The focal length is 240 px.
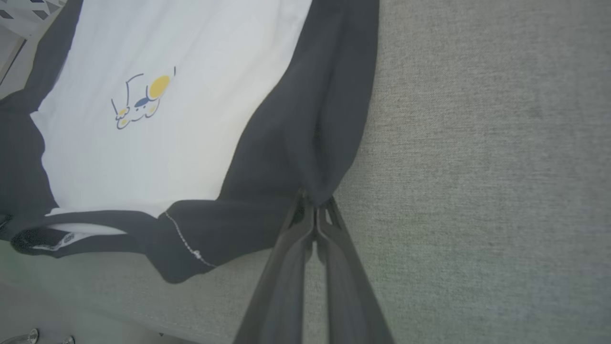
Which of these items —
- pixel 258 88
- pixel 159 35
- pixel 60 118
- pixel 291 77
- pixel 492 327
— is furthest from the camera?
pixel 60 118

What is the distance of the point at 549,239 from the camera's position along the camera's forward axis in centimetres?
10.6

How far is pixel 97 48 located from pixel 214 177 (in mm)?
254

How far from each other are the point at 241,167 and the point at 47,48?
432mm

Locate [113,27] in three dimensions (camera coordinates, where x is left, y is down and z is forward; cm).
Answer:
(22.7, -16.9, 26.7)

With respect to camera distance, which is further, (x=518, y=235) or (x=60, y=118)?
(x=60, y=118)

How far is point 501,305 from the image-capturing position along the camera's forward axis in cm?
10.9

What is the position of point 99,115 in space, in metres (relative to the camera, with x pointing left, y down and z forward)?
(0.207, -0.055, 0.228)

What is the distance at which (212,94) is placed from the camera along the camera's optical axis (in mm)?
186

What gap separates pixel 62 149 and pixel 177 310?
215mm

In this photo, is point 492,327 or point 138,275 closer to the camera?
point 492,327

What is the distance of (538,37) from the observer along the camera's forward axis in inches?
4.94

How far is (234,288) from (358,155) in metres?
0.120

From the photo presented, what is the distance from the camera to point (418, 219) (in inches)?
4.92

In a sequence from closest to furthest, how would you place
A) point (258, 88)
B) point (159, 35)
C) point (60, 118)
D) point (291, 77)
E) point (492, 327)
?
point (492, 327) → point (291, 77) → point (258, 88) → point (159, 35) → point (60, 118)

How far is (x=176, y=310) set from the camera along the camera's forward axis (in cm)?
17.2

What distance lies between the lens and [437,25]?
0.144 metres

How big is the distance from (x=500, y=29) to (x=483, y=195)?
0.323ft

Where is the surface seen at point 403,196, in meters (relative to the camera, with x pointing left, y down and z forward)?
(-0.053, 0.014, 0.129)

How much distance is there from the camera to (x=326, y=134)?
131 mm

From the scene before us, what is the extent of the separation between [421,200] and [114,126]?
26.4 cm

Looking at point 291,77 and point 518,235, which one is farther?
point 291,77

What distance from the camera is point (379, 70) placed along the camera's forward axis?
14.8 centimetres
